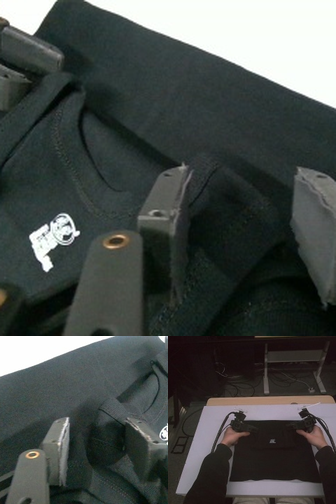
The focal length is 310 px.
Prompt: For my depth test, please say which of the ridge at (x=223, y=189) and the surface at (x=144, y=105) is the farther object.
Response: surface at (x=144, y=105)

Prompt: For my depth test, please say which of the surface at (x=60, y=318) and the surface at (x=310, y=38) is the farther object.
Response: surface at (x=310, y=38)

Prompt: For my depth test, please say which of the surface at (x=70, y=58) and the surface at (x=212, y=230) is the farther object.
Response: surface at (x=70, y=58)

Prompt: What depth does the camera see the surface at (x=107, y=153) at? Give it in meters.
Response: 0.185

